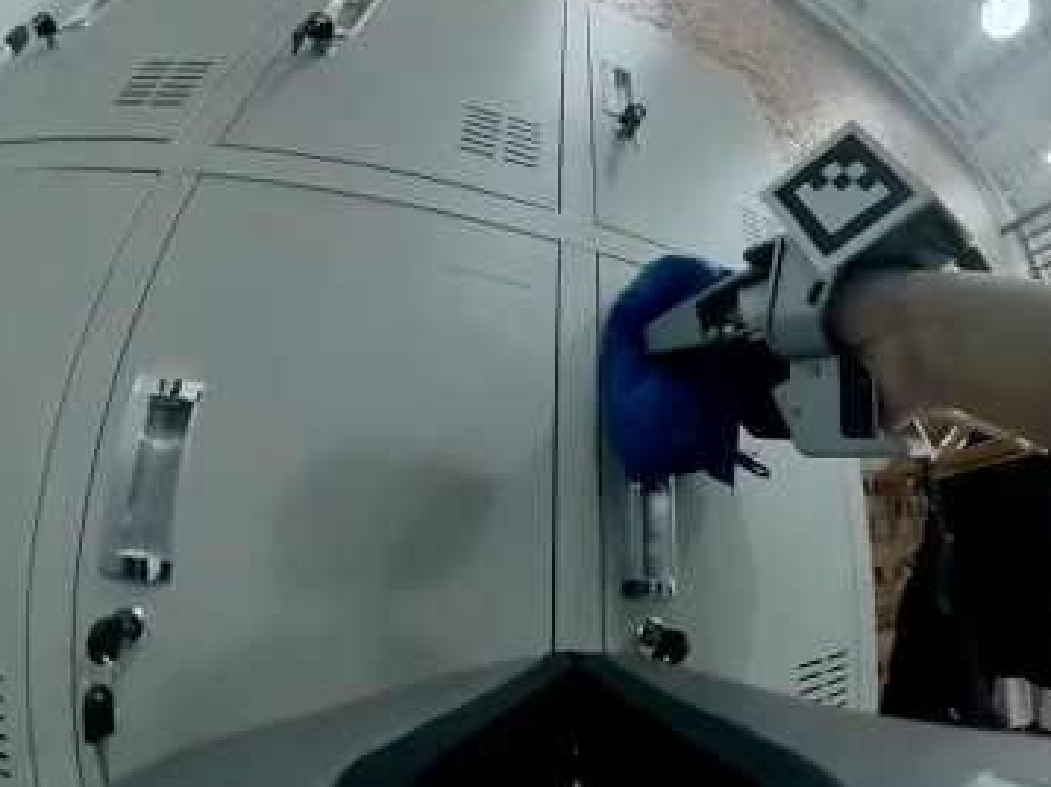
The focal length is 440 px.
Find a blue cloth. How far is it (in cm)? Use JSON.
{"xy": [673, 415], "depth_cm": 27.0}
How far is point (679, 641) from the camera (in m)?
0.245
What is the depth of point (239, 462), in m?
0.197
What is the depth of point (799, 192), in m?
0.187
